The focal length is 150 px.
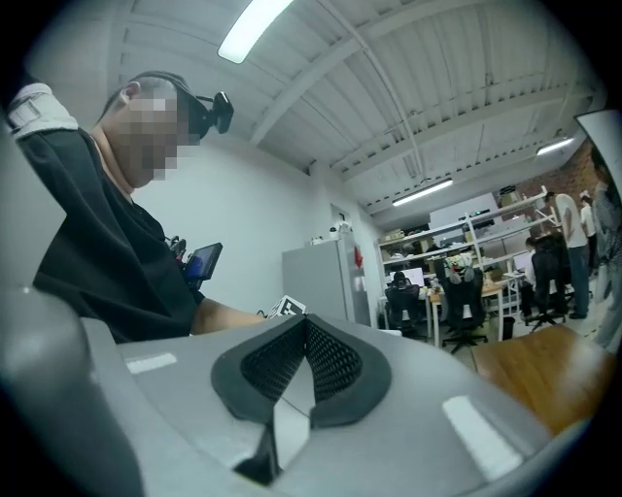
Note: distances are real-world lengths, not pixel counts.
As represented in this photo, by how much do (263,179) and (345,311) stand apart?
1.411 m

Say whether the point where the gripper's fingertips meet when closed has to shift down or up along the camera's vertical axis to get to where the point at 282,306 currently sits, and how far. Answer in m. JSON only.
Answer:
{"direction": "down", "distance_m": 0.078}

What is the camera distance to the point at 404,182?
8.266 feet

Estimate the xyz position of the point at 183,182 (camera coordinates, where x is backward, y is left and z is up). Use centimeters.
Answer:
(-85.2, 96.0, 46.6)

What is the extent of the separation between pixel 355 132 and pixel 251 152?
1263 millimetres

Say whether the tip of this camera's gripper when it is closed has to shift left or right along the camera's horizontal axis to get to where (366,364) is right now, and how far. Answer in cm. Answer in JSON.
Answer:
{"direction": "right", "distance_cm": 3.3}

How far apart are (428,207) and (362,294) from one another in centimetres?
299.2

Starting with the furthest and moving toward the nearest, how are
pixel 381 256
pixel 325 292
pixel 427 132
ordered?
pixel 381 256, pixel 427 132, pixel 325 292

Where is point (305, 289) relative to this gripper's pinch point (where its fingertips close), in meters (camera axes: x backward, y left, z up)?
(-0.912, 0.032, -0.265)

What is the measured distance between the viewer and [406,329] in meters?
1.772

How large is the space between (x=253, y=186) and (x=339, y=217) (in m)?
1.072

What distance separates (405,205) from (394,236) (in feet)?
3.041

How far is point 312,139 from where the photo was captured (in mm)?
1599

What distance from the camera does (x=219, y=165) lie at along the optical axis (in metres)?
1.089

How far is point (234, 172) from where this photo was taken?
1.191m

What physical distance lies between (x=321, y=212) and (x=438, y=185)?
2.122 m

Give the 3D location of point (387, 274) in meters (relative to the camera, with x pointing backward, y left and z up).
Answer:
(-2.961, -1.649, -0.635)

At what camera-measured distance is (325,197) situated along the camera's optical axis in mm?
1759

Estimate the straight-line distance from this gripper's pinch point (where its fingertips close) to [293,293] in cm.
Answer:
102.2

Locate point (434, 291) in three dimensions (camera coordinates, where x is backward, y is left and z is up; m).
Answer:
(-1.821, -1.901, -0.720)

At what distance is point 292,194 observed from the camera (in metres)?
1.653

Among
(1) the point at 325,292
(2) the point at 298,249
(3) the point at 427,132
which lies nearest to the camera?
(1) the point at 325,292

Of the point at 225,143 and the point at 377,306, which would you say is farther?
the point at 377,306

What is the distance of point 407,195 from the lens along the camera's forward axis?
2.298 metres

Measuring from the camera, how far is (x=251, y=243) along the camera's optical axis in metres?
1.160

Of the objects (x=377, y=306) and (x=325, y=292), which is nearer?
(x=325, y=292)

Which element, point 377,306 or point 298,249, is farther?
point 377,306
